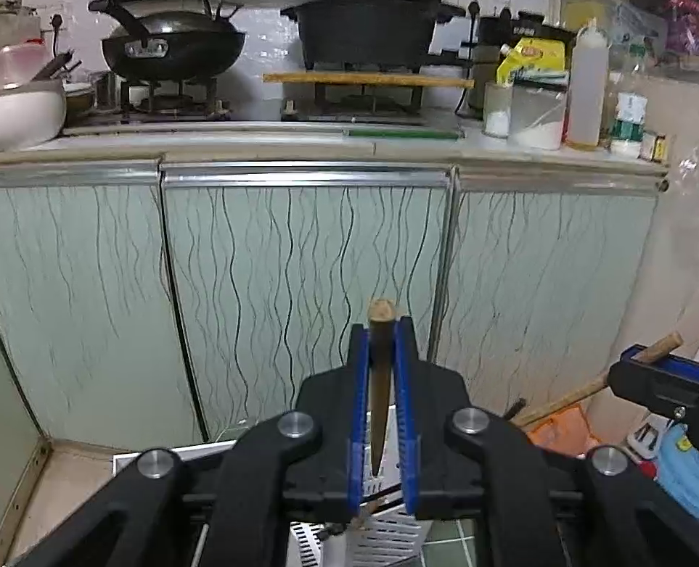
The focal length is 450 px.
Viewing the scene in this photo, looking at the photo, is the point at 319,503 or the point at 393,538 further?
the point at 393,538

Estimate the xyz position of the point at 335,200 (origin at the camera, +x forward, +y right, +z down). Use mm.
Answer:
(662, -21, -124)

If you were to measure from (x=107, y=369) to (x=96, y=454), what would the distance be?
1.074ft

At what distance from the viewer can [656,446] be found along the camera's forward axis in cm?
71.7

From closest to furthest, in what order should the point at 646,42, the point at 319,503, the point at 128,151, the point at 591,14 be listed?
the point at 319,503 < the point at 128,151 < the point at 646,42 < the point at 591,14

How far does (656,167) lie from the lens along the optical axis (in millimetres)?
673

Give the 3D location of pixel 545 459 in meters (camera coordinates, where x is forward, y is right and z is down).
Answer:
(0.077, 0.037, 0.035)

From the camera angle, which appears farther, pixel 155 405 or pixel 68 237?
pixel 155 405

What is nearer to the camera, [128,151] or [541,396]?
[128,151]

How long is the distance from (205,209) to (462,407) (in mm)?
630

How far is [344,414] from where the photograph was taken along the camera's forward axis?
3.57 inches

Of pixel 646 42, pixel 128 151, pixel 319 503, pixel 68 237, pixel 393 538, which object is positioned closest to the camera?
pixel 319 503

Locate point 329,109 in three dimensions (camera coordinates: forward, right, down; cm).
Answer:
(85.3, -4.3, -35.1)

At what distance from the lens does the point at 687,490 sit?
0.618 m

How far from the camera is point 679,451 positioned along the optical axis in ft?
2.282

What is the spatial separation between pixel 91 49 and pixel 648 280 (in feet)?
4.961

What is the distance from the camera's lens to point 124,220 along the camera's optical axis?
25.49 inches

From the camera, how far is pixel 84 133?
65.1cm

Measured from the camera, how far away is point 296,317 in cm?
75.5

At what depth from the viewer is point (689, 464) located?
660 mm

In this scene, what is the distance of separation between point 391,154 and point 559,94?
331 mm

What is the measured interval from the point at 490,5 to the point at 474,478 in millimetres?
1283

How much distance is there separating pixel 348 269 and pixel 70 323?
544mm
